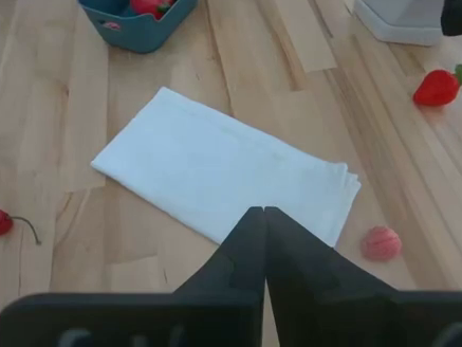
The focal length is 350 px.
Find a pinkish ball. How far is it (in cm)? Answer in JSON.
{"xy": [382, 244], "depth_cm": 27.3}
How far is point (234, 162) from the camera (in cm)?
33.3
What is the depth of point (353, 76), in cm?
39.6
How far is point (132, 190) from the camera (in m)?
0.325
